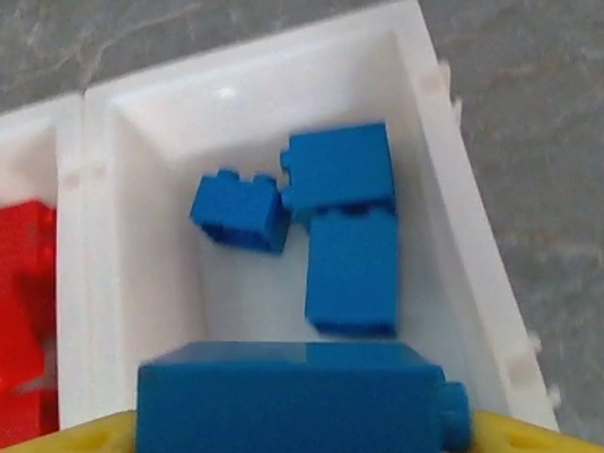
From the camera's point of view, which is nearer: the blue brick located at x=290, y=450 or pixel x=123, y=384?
blue brick located at x=290, y=450

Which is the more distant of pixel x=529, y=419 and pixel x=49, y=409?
pixel x=49, y=409

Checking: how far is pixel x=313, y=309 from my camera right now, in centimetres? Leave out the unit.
21.7

